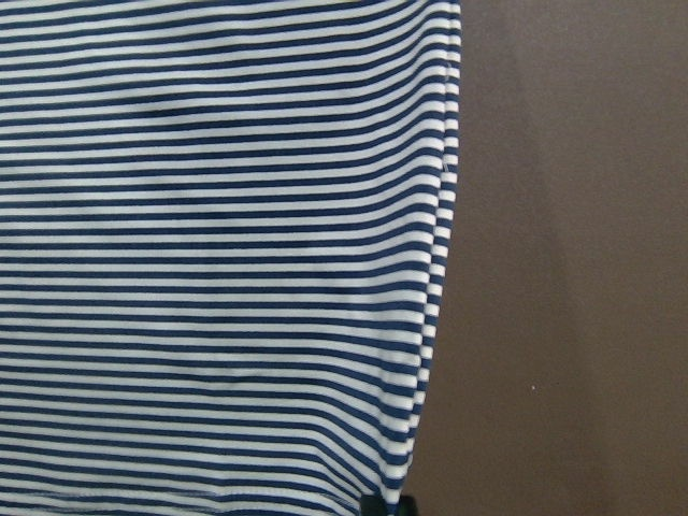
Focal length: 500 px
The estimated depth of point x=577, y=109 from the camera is 18.9cm.
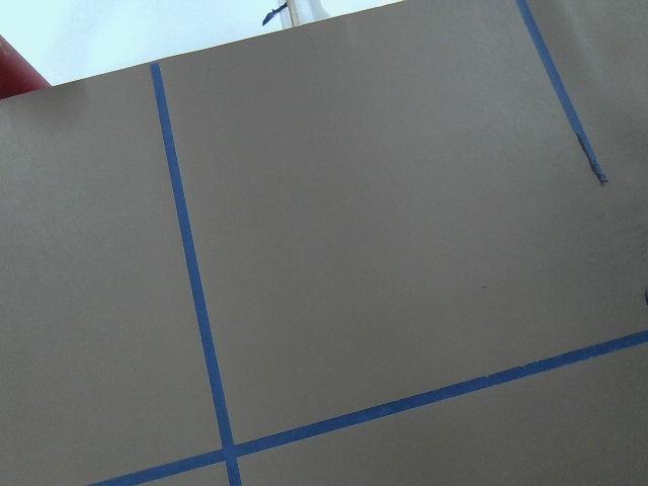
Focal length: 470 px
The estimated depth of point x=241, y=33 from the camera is 60.9cm.
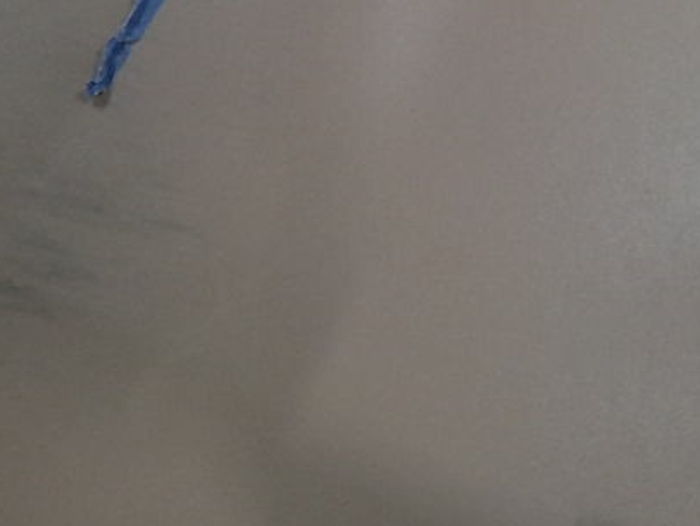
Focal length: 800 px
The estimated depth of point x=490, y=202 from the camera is 28.3cm.
